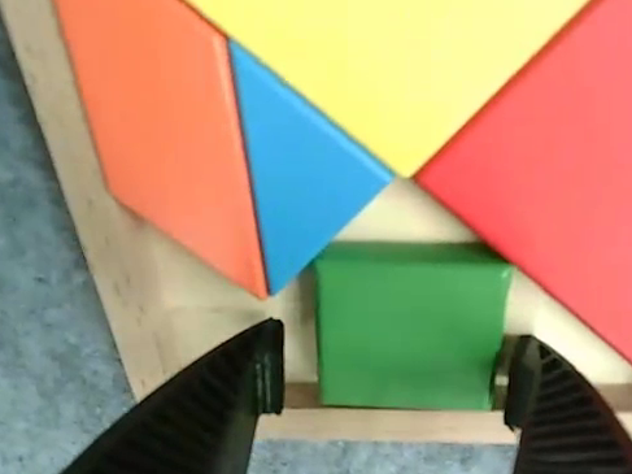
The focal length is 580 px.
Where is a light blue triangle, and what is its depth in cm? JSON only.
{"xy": [301, 173], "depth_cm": 9.5}
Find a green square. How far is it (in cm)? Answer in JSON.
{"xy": [410, 322], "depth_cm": 10.7}
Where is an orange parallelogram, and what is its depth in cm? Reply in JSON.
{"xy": [157, 121], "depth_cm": 9.4}
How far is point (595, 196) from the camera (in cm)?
9.1
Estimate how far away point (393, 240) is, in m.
0.108
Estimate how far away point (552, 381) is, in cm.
9.9
